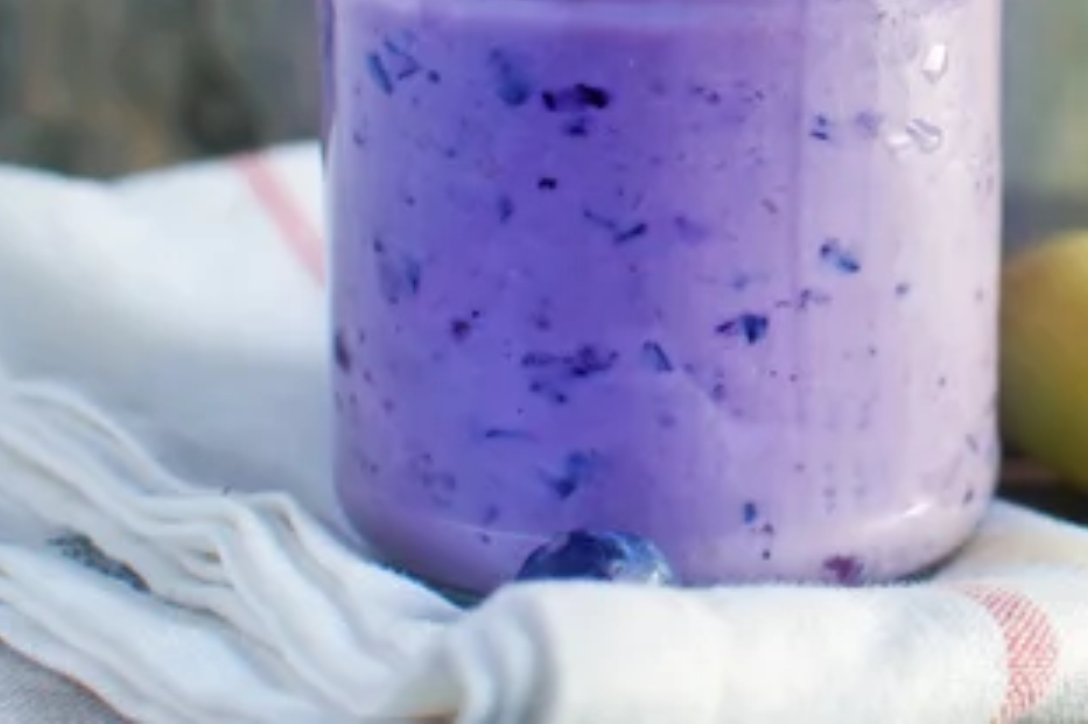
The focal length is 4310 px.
A ruler laid along the blueberry near (599,561) would read about 1.5 cm.
The glass jar near (666,134) and the blueberry near (599,561) sit about 5.0 cm from each other.
Relative to the camera, the blueberry near (599,561) sits at a depth of 48.5 cm.
